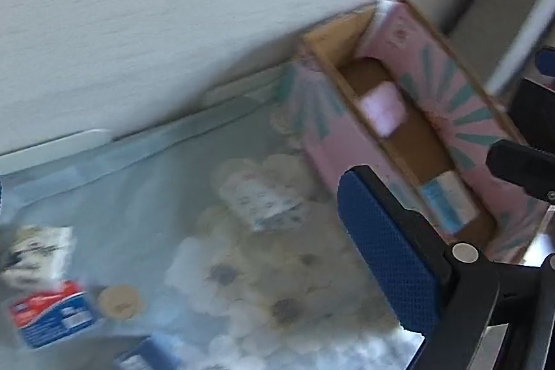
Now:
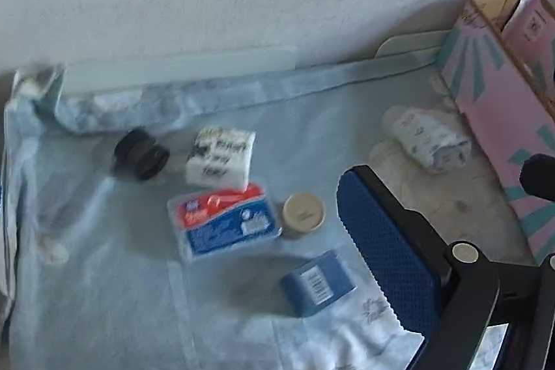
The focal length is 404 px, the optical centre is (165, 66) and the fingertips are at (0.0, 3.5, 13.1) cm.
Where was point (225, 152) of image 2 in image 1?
[37, 257]
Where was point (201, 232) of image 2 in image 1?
[32, 329]
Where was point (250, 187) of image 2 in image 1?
[67, 285]
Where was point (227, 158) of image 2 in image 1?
[38, 265]
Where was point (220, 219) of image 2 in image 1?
[45, 317]
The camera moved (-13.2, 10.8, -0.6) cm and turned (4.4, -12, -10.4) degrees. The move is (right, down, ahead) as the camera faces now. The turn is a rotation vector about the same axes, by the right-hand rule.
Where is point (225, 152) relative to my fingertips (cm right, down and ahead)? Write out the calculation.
In image 1: (37, 257)
Lens distortion: too large to triangulate
Depth by eye ~ 35.4 cm
Right of the camera ~ 5.4 cm
Down from the camera ~ 7.7 cm
From the fingertips = (right, down, depth) - fingertips = (5.4, 7.7, 35.4) - (0.0, 3.5, 13.1) = (5.4, 4.2, 22.3) cm
Is that point where the fingertips would close? no
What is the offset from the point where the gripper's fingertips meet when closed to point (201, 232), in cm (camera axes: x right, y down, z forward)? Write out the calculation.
In image 1: (32, 329)
Lens distortion: too large to triangulate
Depth by eye ~ 31.5 cm
Right of the camera ~ 3.0 cm
Down from the camera ~ 13.8 cm
From the fingertips = (right, down, depth) - fingertips = (3.0, 13.8, 31.5) - (0.0, 3.5, 13.1) = (3.0, 10.3, 18.4) cm
Is that point where the fingertips would close? no
